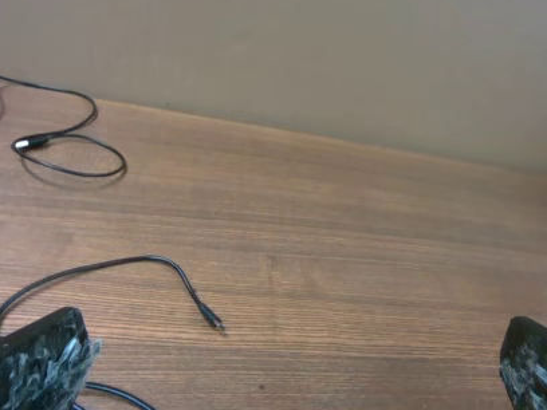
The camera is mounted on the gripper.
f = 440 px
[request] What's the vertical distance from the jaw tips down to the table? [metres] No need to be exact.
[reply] 0.18m
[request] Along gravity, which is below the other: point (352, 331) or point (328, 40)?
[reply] Point (352, 331)
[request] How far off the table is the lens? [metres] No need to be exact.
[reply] 0.25m
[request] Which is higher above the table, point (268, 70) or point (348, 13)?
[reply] Point (348, 13)
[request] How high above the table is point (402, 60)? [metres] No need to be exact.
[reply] 0.13m
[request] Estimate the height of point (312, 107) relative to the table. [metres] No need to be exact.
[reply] 0.04m
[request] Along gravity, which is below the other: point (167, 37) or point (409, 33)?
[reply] Point (167, 37)
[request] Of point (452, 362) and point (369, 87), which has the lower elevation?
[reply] Point (452, 362)
